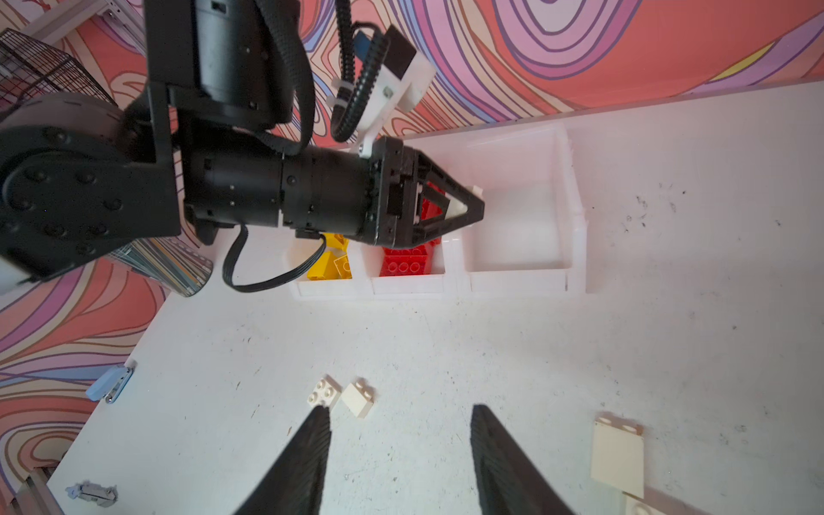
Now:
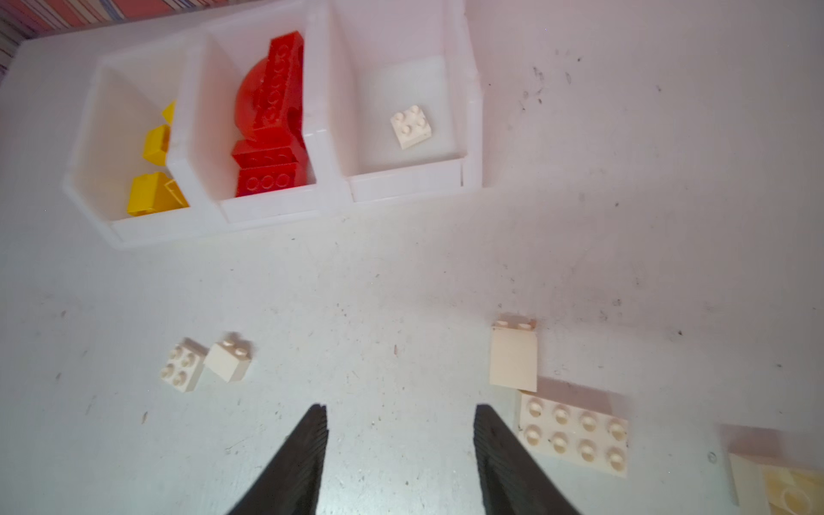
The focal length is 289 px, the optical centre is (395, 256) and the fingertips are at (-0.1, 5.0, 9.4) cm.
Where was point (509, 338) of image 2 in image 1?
[613, 437]
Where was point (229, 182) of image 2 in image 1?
[378, 264]
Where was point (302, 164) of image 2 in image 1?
[430, 257]
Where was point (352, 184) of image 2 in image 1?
[472, 278]
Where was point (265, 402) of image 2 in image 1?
[381, 443]
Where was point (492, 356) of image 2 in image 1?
[594, 451]
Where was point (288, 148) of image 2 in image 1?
[423, 245]
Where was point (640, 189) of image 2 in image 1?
[761, 317]
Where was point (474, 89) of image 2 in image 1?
[580, 219]
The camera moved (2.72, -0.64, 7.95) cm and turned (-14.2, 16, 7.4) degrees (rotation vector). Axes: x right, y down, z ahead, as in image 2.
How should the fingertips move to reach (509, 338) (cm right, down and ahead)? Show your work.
In image 1: (613, 437)
Lens distortion: small, but non-square pixels can throw off triangulation
Estimated depth ≈ 21.3 cm
Right of the camera ≈ 8.4 cm
Down from the camera ≈ 5.7 cm
From the fingertips = (right, down, depth) − fingertips = (8.4, 5.7, 21.3) − (-0.1, 5.0, 9.4) = (8.5, 0.7, 11.9) cm
Between the fingers? no
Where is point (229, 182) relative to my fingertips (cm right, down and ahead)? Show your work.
In image 1: (378, 264)
Lens distortion: small
Without the rotation = (378, 264) rotated by (14.2, -16, -7.4) degrees = (288, 197)
Disparity in x = 288 − 229 = 59 px
Pixels from centre = 288 − 395 = -107 px
Depth = (focal length × move right − pixels from centre × move ahead) / disparity = (289 × 2.72 − (-107) × 7.95) / 59 = (786.08 − (-850.65)) / 59 = 1636.73 / 59 = 27.7 cm
Right of the camera ≈ -15.8 cm
Down from the camera ≈ -6.7 cm
From the fingertips = (right, down, depth) − fingertips = (-15.8, -6.7, 27.7) − (-0.1, 5.0, 9.4) = (-15.7, -11.7, 18.3) cm
Between the fingers? no
